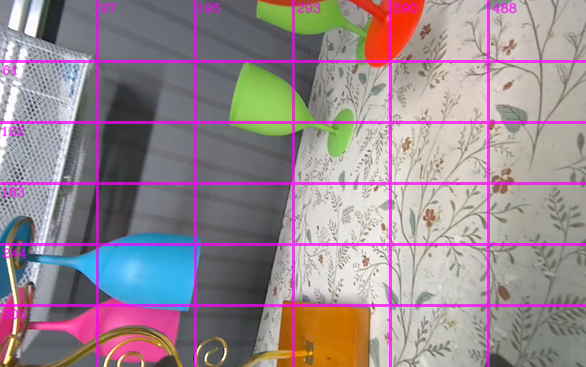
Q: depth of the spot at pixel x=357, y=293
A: 14.2 inches
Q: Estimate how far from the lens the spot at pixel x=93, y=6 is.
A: 21.7 inches
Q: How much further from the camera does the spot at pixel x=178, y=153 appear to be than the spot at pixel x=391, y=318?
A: 12.1 inches
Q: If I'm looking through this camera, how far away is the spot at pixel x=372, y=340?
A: 12.5 inches
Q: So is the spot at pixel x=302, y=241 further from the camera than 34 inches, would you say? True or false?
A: false
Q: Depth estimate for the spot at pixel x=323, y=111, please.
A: 22.2 inches
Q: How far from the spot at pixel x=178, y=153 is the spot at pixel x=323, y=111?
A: 11.1 inches
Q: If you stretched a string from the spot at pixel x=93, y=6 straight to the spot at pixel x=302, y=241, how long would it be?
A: 19.4 inches
